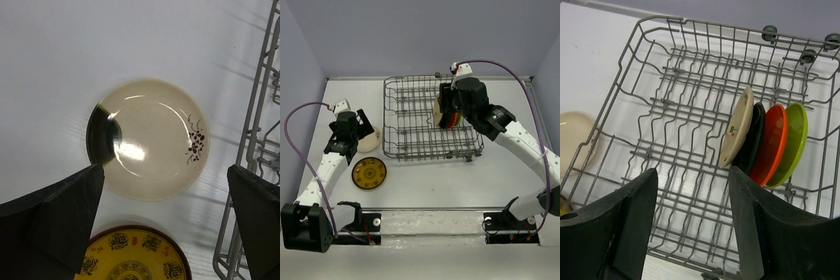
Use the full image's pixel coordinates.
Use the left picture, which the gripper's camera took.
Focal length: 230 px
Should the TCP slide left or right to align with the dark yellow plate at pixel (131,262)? left
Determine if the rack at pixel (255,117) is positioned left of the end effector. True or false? false
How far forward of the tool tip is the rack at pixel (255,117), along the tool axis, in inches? roughly 3.5 inches
